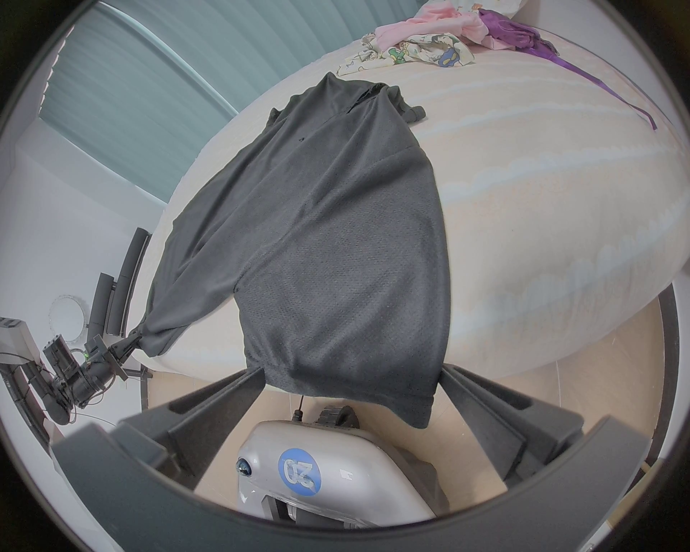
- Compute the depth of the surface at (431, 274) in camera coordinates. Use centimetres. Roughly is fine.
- About 9 cm.
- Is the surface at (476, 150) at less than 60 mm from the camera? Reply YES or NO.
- NO.
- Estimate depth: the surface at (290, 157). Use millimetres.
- About 192 mm.
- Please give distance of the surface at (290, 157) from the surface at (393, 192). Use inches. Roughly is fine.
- About 6 in.
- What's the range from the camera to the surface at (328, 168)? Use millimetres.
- About 145 mm.
